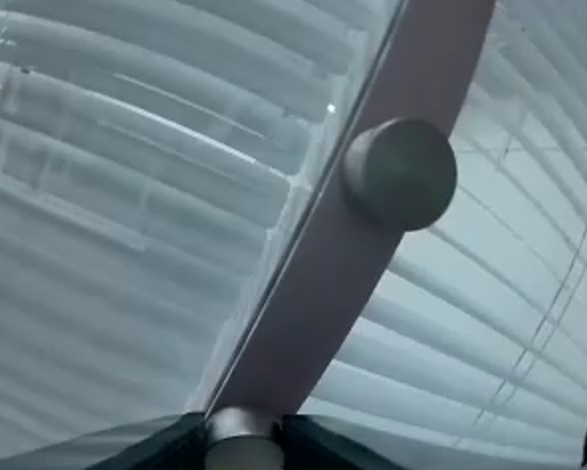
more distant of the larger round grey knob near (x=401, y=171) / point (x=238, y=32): point (x=238, y=32)
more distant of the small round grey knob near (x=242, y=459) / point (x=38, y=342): point (x=38, y=342)
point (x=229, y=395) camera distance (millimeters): 94
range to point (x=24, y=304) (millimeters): 106
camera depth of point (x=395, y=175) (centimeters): 8.0
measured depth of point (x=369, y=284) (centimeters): 9.7
